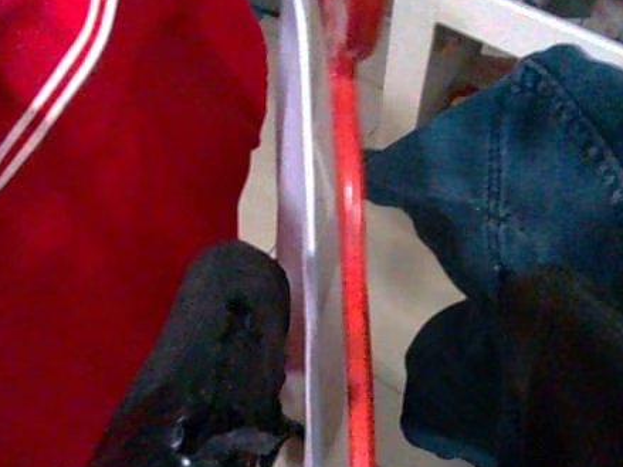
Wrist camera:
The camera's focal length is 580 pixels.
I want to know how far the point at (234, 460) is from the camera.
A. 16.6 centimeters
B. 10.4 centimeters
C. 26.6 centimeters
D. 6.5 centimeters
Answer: D
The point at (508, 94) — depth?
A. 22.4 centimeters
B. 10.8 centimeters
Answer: A
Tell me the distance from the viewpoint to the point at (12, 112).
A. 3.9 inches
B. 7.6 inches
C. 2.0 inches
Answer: B
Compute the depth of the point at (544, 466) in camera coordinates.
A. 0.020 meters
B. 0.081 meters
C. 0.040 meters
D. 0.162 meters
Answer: B
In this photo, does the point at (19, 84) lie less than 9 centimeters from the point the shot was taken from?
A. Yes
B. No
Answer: B
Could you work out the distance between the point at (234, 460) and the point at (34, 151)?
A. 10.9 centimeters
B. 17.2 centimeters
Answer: B
